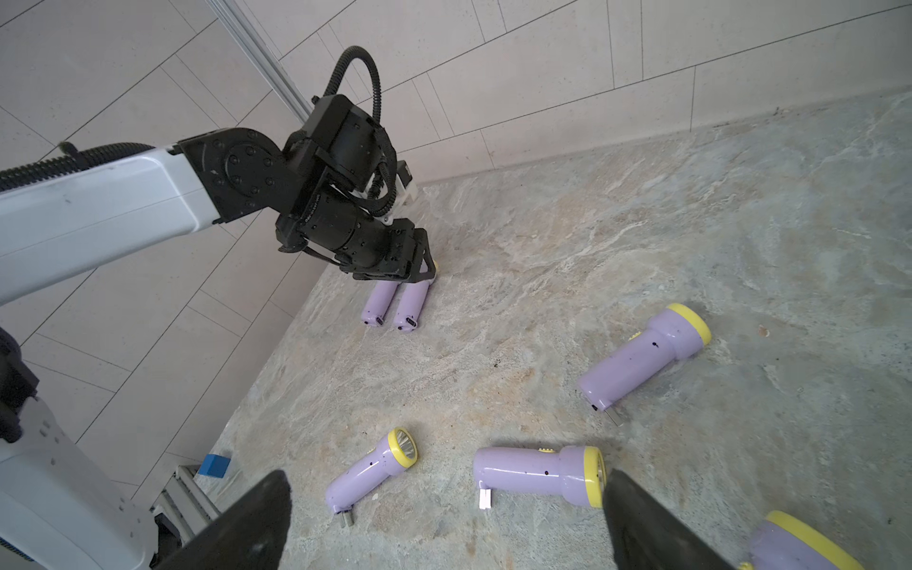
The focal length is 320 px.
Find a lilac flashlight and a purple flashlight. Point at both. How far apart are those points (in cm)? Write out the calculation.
Lilac flashlight: at (676, 335), depth ≈ 30.0 cm
Purple flashlight: at (391, 458), depth ≈ 38.1 cm
Difference in the image plane ≈ 31.5 cm
Depth difference = 38.1 − 30.0 = 8.1 cm
Total distance = √(difference in the image plane² + depth difference²) = √(31.5² + 8.1²) = 32.5 cm
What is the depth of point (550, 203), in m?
0.533
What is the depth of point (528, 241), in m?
0.513
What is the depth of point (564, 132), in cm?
56.2
